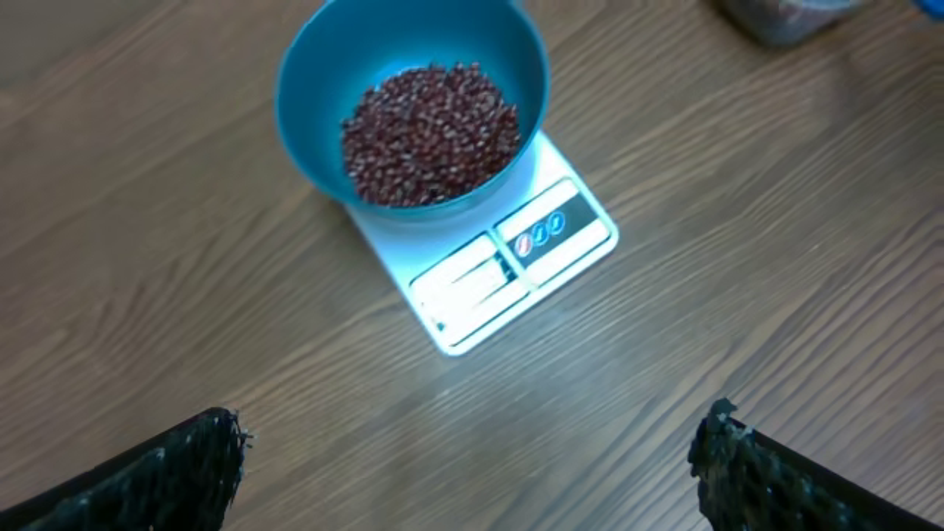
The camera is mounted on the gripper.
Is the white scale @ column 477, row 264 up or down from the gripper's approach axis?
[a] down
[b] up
a
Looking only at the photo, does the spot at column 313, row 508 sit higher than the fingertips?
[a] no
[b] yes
a
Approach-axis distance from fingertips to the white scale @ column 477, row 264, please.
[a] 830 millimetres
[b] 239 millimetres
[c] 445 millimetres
b
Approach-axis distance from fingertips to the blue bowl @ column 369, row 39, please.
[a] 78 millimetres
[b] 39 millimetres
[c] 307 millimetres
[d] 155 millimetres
c
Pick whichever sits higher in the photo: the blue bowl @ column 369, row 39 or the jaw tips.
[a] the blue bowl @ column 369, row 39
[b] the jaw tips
a
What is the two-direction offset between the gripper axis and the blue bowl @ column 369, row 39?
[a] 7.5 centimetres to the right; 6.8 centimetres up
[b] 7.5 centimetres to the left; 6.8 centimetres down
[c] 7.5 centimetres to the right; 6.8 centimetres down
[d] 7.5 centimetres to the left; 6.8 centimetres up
d
